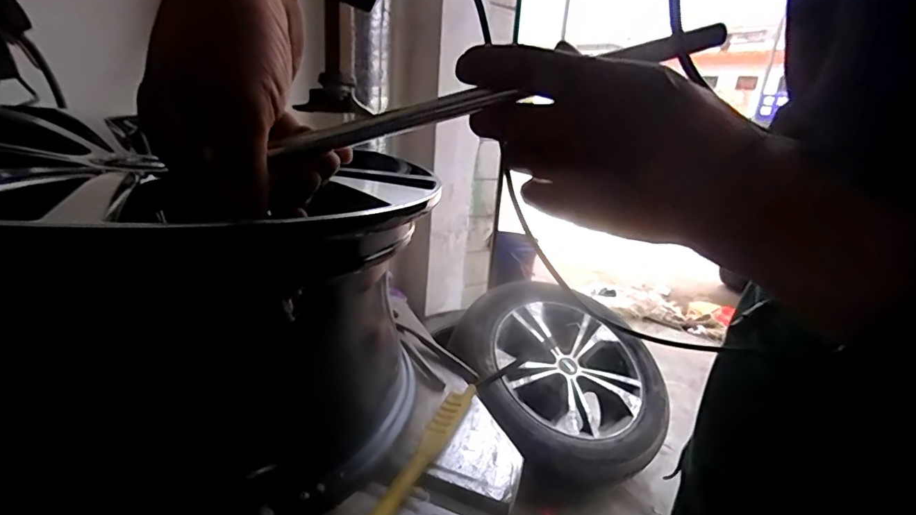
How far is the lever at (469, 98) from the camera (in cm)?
25.6
